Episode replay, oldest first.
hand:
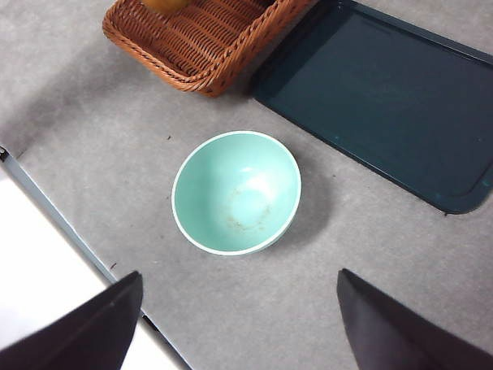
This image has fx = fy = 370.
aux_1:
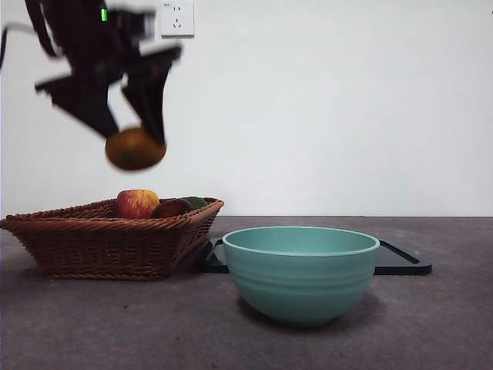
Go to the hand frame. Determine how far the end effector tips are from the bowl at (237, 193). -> 26.2 cm
